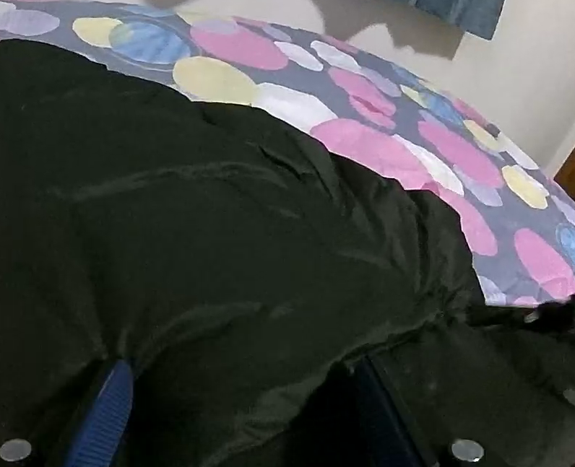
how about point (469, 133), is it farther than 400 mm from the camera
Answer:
yes
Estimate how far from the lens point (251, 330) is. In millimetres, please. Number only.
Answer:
132
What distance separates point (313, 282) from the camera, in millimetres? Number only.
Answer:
156
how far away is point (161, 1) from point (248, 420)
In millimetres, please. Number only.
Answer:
821
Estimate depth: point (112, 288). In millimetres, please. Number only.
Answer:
133
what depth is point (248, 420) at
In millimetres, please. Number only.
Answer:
110
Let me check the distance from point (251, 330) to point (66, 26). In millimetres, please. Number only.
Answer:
509
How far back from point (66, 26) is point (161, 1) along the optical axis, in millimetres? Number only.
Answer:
271
